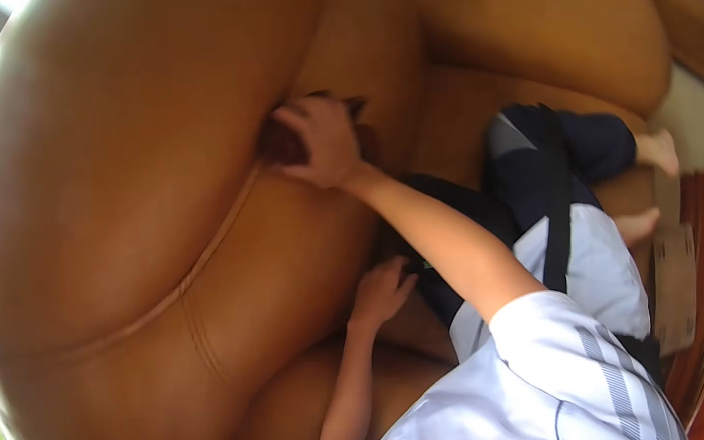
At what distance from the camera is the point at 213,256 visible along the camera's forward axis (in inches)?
12.31

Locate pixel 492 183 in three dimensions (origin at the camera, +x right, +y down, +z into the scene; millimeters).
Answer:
(215, -55, 442)

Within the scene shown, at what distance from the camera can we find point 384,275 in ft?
1.400

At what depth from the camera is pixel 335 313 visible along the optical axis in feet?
1.386

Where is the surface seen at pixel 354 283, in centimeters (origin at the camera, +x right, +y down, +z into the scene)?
(0.4, 9.1, 44.3)

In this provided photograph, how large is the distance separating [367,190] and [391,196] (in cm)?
3.6

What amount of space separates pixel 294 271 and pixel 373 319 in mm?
118

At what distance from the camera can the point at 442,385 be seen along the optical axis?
0.252 m

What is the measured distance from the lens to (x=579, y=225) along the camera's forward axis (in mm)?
306

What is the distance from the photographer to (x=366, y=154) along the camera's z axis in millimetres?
422

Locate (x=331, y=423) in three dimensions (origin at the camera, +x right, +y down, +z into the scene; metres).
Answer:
(-0.022, 0.242, 0.316)

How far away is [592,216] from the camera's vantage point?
1.005 feet

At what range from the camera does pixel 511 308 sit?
0.605 ft

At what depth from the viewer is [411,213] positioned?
0.292 metres
